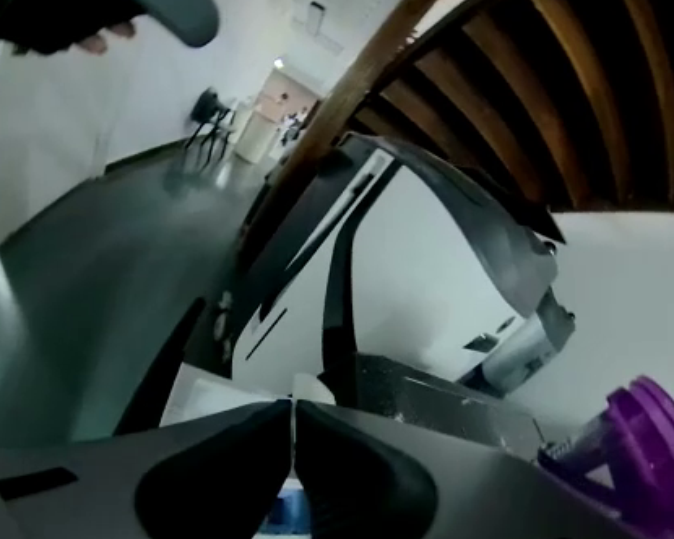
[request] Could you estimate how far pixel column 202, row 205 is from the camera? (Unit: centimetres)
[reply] 175.9 centimetres
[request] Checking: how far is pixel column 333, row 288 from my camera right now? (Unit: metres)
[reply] 0.506 metres
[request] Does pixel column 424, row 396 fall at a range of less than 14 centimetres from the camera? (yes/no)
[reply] no
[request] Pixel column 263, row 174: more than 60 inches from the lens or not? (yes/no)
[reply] yes
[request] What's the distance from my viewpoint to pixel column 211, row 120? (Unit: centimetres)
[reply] 235.4 centimetres
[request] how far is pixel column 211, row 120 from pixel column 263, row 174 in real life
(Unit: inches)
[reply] 42.3 inches
